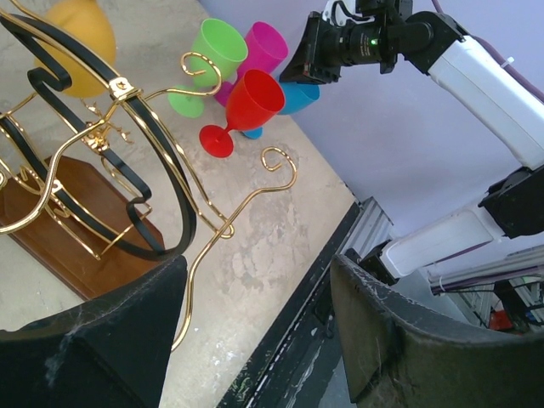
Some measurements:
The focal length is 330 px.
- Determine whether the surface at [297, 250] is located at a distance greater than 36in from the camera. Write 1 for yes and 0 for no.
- 0
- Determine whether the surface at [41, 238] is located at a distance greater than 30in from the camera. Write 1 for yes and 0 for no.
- 0
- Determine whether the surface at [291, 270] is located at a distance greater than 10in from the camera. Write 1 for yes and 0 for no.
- 1
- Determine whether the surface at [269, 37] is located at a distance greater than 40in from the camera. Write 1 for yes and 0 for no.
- 0
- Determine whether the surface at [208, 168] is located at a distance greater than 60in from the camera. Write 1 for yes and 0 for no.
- 0
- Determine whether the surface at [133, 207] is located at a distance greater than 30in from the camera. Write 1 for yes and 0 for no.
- 0
